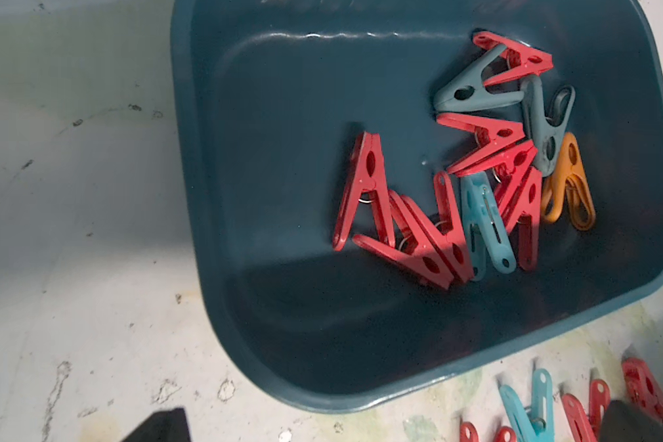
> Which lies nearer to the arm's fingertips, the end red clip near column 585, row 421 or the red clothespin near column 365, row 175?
red clothespin
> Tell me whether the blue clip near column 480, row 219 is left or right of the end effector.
right
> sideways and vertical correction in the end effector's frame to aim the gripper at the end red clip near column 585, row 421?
Right 113 millimetres and down 158 millimetres.
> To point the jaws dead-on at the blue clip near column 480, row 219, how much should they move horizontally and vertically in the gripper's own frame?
Right 46 millimetres and down 45 millimetres.
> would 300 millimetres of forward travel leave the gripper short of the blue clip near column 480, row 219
No.
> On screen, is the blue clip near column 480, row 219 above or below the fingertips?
Above.
